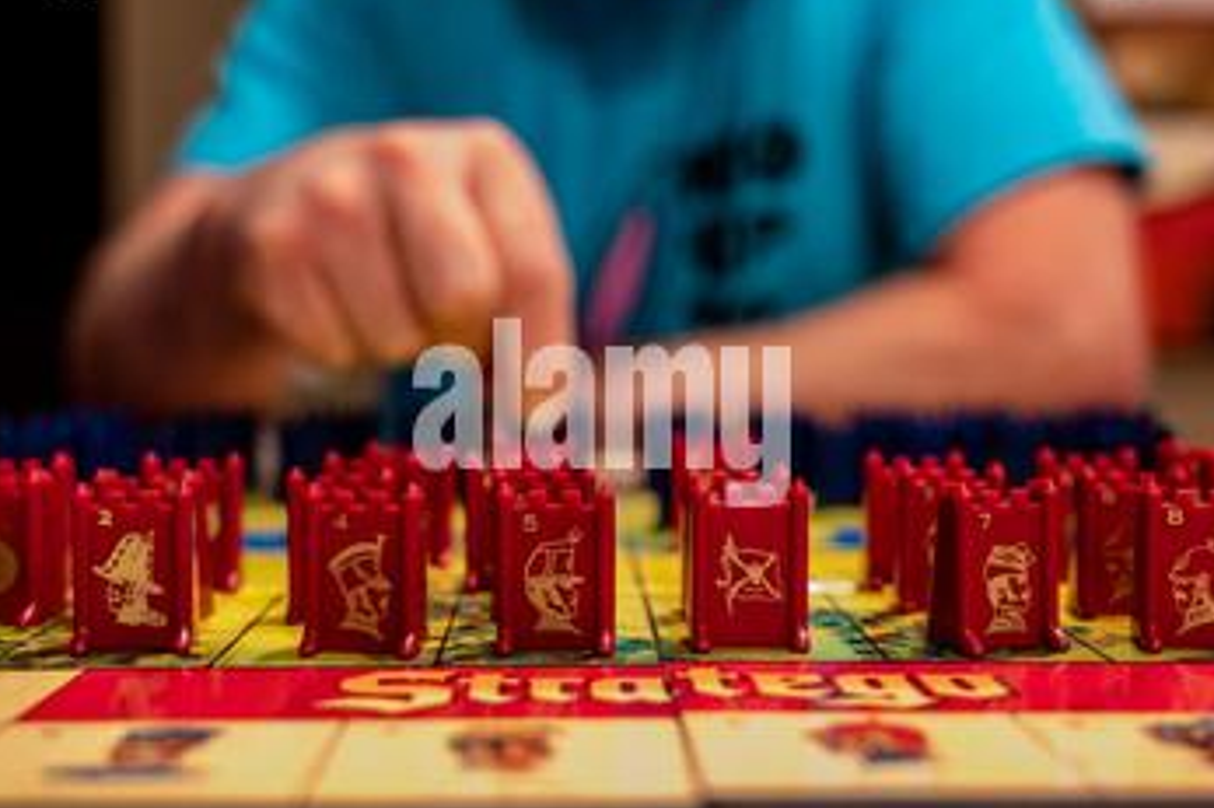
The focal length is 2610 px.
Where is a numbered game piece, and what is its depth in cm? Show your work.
Position in the image: (746, 564)
Endpoints: (746, 480), (746, 645)
Span in pixels = 645 - 480 = 165 px
Actual span ~ 2.5 cm
Distance = focal length * actual span / span in pixels = 2610 * 2.5 / 165 = 39.5 cm
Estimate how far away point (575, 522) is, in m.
0.396
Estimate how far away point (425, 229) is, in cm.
48.2
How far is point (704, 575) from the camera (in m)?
0.396
